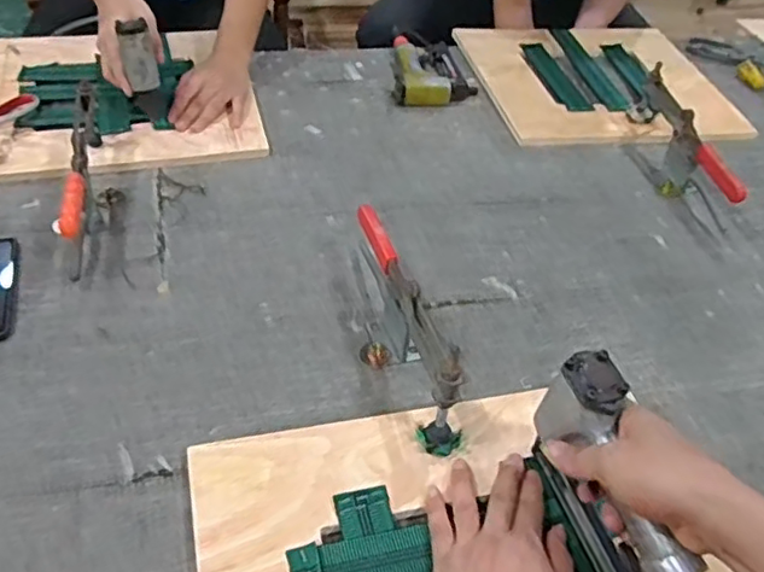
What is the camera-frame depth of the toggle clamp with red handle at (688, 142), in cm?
102.9
